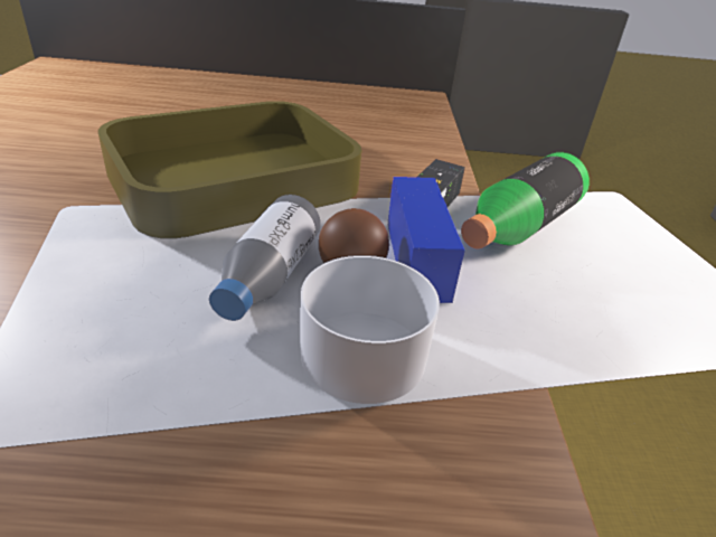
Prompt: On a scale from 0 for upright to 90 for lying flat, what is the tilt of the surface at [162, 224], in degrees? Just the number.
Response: 0

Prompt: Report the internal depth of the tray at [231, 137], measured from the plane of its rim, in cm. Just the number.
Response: 4.2

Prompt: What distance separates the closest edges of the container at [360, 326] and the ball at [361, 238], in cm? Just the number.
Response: 2.6

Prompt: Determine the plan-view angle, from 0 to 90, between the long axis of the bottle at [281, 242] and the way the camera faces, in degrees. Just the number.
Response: 13

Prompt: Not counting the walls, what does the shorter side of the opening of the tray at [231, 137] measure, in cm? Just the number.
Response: 18.7

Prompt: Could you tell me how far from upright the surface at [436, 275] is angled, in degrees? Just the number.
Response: 0

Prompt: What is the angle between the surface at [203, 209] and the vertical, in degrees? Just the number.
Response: 0

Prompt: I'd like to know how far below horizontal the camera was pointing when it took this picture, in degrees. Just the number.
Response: 35

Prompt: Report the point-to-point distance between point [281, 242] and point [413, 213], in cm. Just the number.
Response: 12.1

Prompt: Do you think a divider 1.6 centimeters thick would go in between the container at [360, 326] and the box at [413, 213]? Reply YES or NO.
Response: YES

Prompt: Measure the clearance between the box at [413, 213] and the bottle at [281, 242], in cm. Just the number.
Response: 7.2

